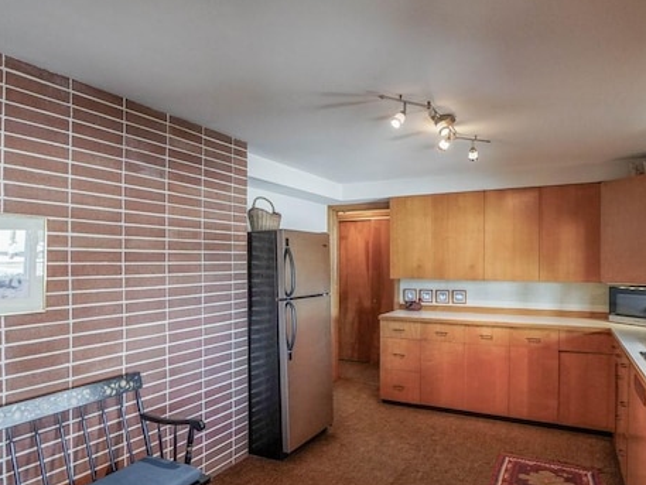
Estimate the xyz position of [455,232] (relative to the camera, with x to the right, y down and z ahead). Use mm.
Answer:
(1322, -92, 4527)

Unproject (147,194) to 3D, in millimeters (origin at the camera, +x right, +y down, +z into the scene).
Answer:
(-1011, -274, 2565)

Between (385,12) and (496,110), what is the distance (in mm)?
1307

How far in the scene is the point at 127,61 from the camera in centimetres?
199

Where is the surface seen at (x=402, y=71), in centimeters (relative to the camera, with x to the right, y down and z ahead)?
(36, -77, 207)

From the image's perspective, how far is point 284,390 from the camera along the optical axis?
3170 millimetres

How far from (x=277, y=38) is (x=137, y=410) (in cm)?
201

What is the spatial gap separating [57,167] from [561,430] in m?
4.15

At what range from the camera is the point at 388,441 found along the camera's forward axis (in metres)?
3.54

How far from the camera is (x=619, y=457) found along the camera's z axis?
295cm

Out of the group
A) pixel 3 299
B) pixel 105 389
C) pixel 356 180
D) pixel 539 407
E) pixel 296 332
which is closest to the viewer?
pixel 3 299

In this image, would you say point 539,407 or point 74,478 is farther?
point 539,407

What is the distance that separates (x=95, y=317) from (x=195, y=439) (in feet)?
3.64

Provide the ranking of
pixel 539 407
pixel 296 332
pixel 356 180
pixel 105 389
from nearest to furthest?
pixel 105 389 → pixel 296 332 → pixel 539 407 → pixel 356 180

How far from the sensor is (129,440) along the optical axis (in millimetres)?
2341

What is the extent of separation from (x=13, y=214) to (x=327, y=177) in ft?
10.3

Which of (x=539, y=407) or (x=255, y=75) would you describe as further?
(x=539, y=407)

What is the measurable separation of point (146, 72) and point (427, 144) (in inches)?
80.5

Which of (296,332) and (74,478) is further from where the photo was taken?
(296,332)

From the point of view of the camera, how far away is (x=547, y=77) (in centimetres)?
216

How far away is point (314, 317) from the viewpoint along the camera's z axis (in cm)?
353

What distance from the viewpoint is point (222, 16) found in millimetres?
1612

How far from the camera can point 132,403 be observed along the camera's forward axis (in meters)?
2.39
